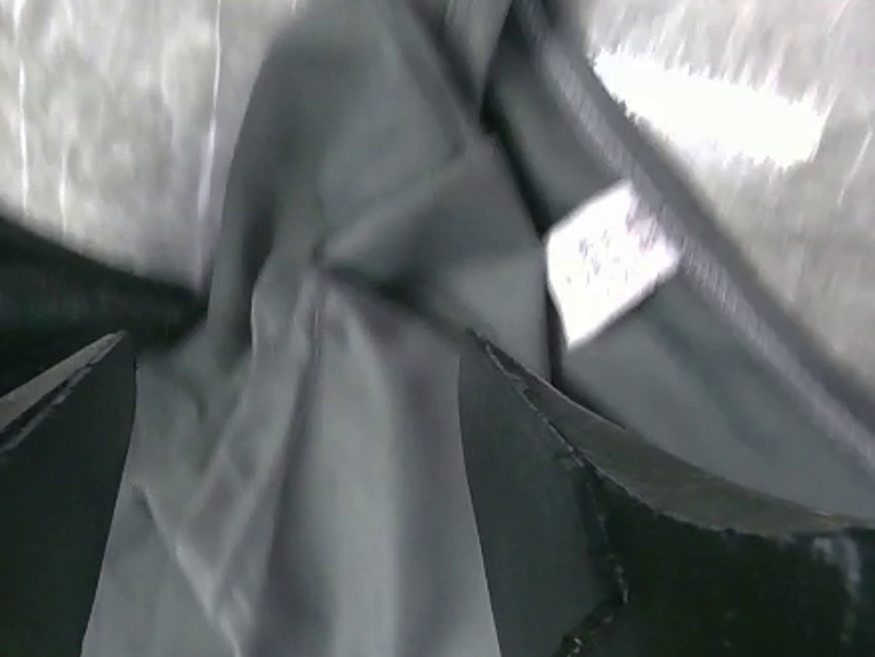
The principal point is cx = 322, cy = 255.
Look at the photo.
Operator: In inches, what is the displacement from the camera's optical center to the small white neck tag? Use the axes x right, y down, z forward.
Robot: [2.6, 0.0, 7.1]
